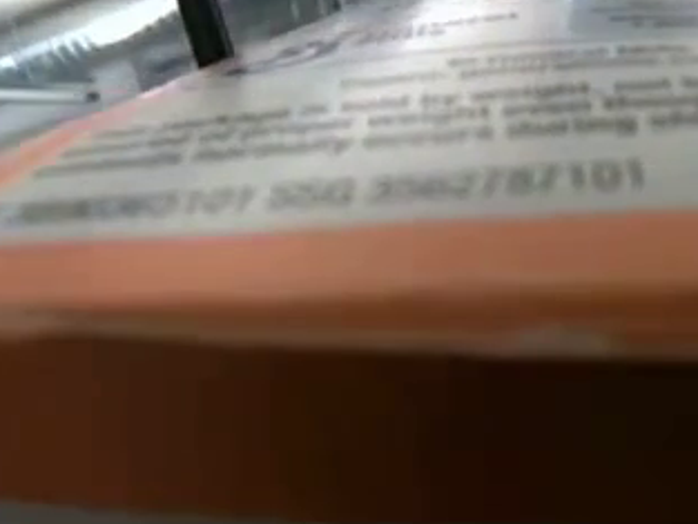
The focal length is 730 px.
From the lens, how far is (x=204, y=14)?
31.11 inches

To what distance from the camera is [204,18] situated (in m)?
0.791

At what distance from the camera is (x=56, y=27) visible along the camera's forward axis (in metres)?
4.181

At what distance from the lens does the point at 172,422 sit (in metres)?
0.037

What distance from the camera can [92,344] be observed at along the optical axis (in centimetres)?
3.7
